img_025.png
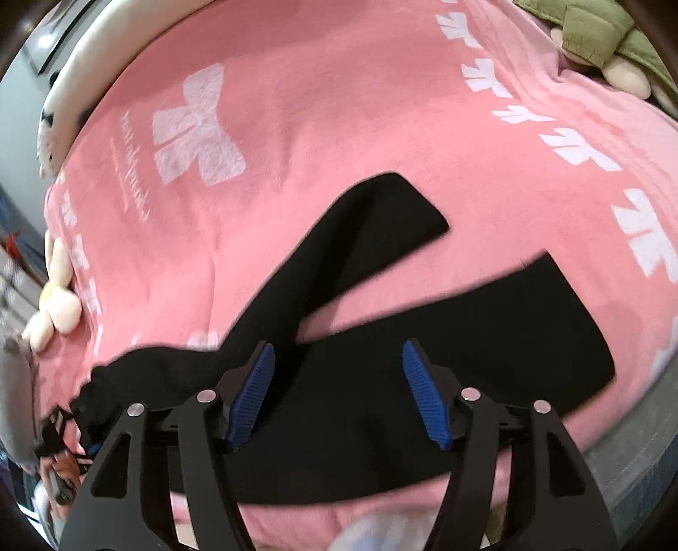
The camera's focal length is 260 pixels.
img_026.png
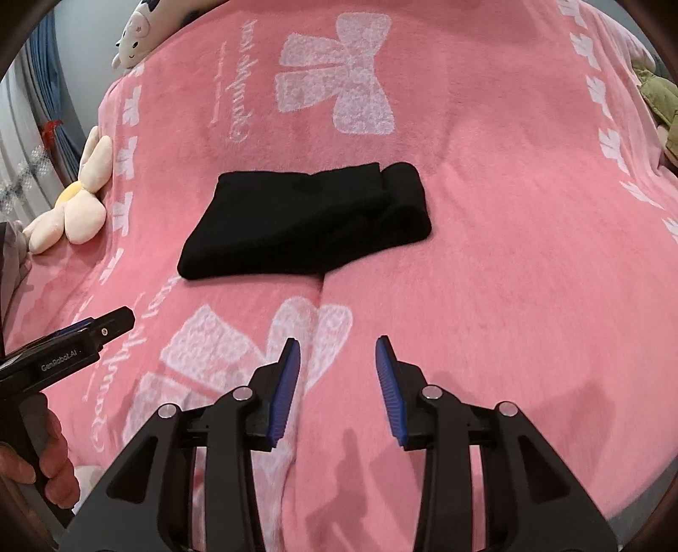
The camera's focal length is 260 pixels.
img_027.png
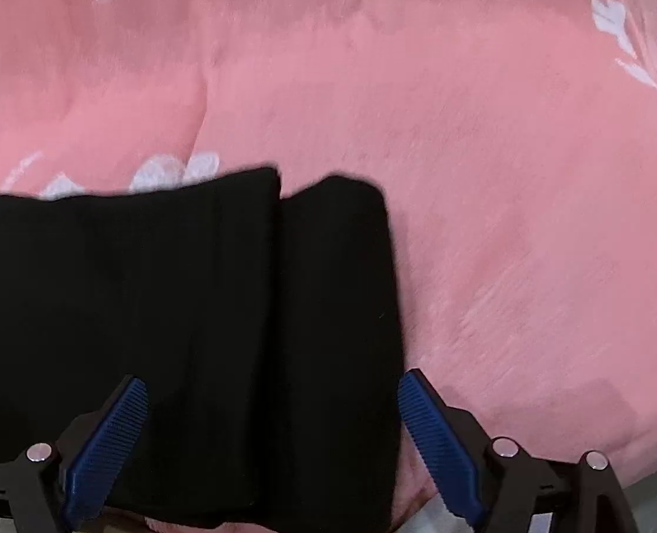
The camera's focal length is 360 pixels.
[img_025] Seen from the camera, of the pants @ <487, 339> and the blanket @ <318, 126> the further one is the blanket.
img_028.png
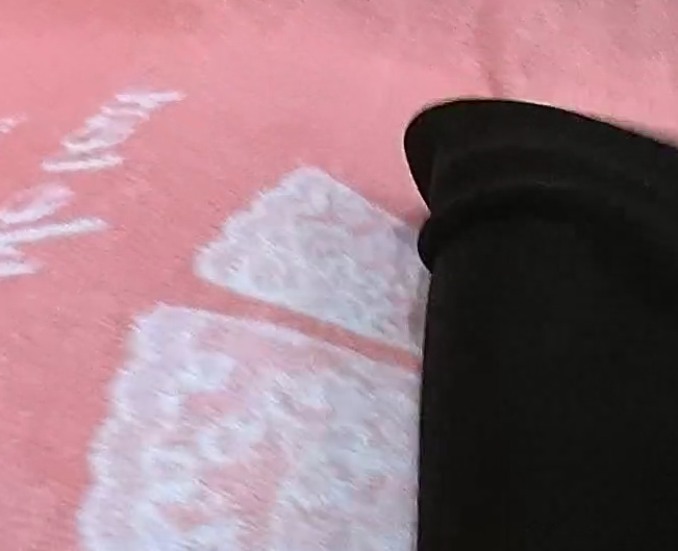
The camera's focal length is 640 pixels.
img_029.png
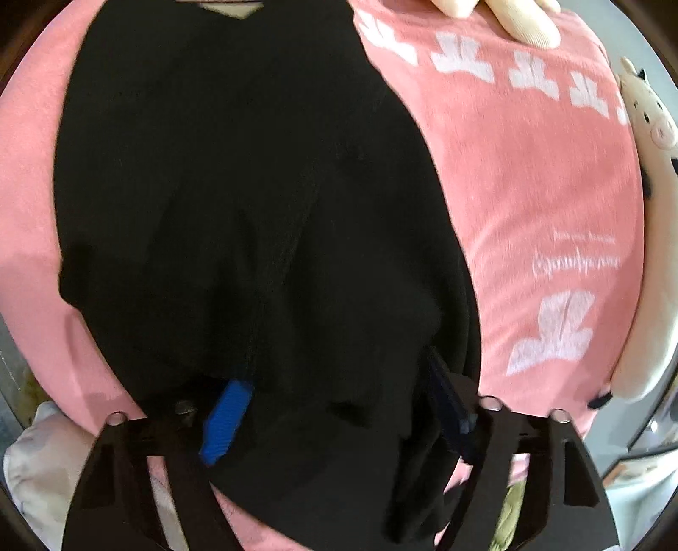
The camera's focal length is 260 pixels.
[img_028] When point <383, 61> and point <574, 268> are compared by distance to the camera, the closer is point <574, 268>.
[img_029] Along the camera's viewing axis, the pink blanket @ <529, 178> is 35.1 centimeters out.
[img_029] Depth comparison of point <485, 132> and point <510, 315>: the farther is point <510, 315>.
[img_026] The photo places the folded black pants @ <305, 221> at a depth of 27.6 centimeters.
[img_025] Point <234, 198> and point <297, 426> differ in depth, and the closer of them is point <297, 426>.
